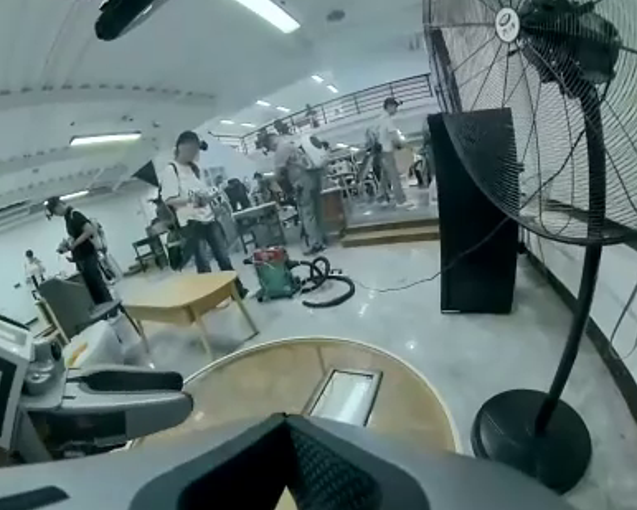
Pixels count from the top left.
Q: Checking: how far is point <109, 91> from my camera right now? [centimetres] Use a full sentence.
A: From the viewpoint of this photo, point <109, 91> is 244.5 centimetres away.
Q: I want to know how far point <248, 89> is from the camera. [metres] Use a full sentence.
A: The distance between the lens and point <248, 89> is 4.216 metres.
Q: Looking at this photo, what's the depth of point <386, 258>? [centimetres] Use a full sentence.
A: Seen from the camera, point <386, 258> lies at a depth of 269.6 centimetres.
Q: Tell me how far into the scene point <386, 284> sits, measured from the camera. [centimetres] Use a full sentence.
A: Relative to the camera, point <386, 284> sits at a depth of 205.3 centimetres.
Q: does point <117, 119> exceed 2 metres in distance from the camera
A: yes
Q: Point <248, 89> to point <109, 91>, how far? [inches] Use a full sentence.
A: In the real scene, point <248, 89> and point <109, 91> are separated by 96.2 inches, point to point.
